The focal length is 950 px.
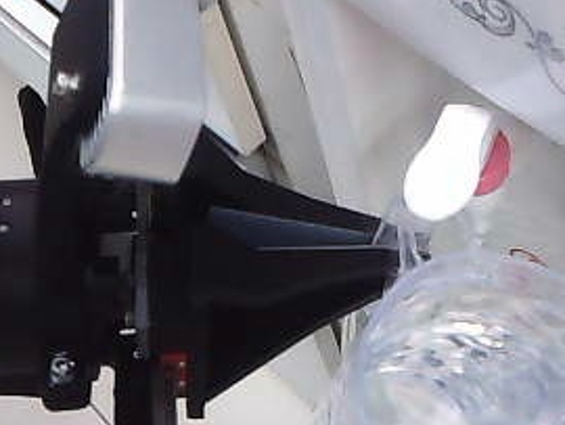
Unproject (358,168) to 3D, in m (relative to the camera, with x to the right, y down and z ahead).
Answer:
(0.032, -0.019, 0.402)

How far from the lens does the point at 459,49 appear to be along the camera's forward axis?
26.6cm

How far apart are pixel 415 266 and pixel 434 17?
7.5cm

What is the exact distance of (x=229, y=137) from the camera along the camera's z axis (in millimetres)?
580

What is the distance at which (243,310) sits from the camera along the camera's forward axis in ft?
0.910

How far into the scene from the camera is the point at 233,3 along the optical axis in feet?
1.614

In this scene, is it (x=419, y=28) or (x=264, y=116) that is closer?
(x=419, y=28)

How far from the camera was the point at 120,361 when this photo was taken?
0.264 meters

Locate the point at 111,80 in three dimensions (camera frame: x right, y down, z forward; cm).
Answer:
(-3.6, -2.8, 19.9)

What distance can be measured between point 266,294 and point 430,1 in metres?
0.094

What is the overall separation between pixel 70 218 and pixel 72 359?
0.039 meters

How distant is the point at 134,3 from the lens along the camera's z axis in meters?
0.212

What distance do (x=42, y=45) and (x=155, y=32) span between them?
534mm

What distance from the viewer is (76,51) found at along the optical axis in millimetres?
210

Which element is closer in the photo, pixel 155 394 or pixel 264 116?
pixel 155 394

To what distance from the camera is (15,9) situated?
0.716m

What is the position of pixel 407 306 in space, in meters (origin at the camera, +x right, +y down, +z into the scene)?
(0.032, 0.024, 0.252)

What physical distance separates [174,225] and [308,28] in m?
0.103

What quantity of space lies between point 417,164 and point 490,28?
0.160 ft

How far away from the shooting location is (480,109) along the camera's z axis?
11.35 inches
